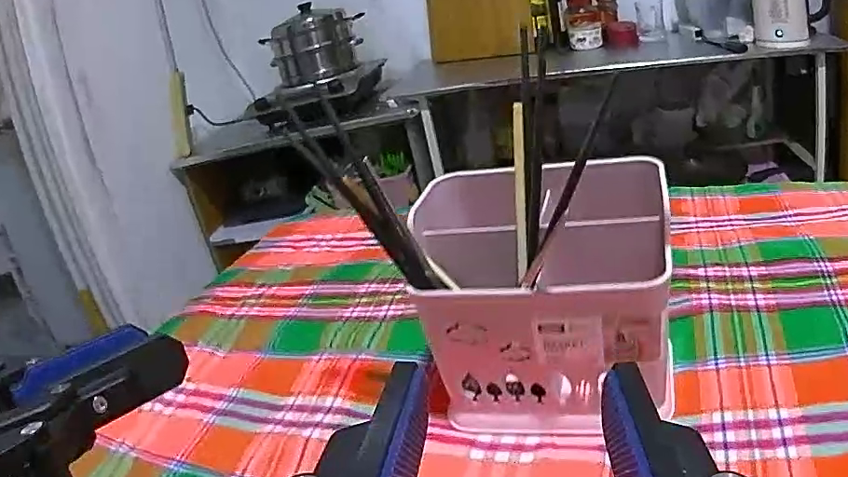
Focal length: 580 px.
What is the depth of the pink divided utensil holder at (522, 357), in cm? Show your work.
Physical size ≈ 13.9 cm
Edges: (414, 305), (668, 290)
Apparent size = √((668 - 414)² + (305 - 290)²) = 254 px
Distance = focal length · physical size / apparent size = 580 · 13.9 / 254 = 31.7 cm
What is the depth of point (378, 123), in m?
1.339
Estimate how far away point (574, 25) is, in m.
1.596
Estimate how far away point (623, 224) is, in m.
0.322
